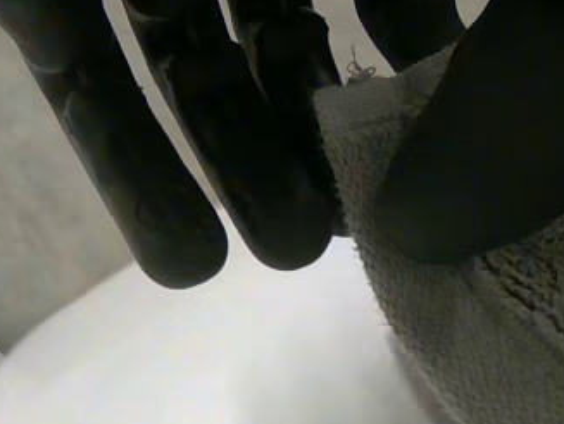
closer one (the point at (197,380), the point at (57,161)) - the point at (197,380)
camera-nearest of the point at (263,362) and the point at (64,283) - the point at (263,362)
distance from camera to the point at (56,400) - 41.6 cm
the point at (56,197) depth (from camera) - 56.7 cm
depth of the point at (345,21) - 55.5 cm
